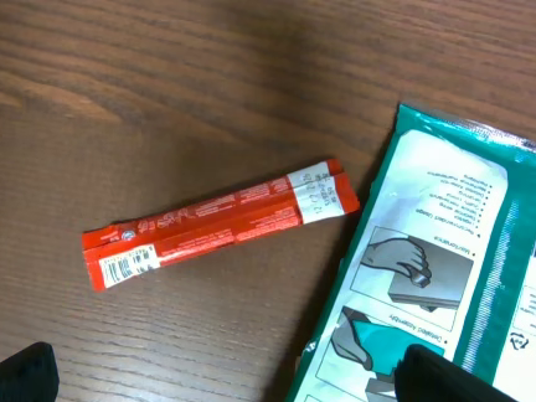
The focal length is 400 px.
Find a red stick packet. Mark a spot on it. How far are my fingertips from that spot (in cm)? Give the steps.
Where the fingertips would meet: at (219, 366), depth ~ 9.5 cm
Red stick packet: at (144, 243), depth ~ 22.5 cm
Forward = object depth - fingertip depth = 22.5 - 9.5 = 13.0 cm
Right of the fingertips ~ -4.3 cm
Down from the fingertips ~ -2.2 cm
Total distance = sqrt(forward**2 + right**2 + down**2) = sqrt(13.0**2 + (-4.3)**2 + (-2.2)**2) = 13.9 cm
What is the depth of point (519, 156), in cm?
23.2
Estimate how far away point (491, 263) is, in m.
0.202
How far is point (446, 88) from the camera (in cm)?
24.8
